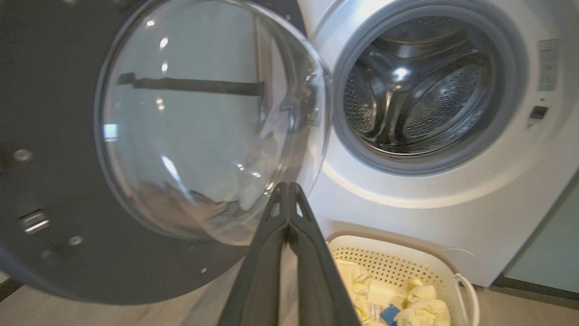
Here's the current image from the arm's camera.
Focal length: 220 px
From the camera, how far is the point at 356,252? -> About 57.4 centimetres.
What depth does the camera see the point at 398,278 at? -> Close to 55.9 centimetres.
How far off is the point at 482,256 from whoever took this picture? -> 50.4 centimetres, roughly.
Let me know how far beyond the point at 512,152 the point at 408,192 sits along the viewing direction. -> It's 11.6 centimetres farther away.
The point at 493,269 is how far from the camera? -> 51.3 centimetres.
Please report the distance between the lens and the point at 471,254. -> Roughly 51.1 centimetres.
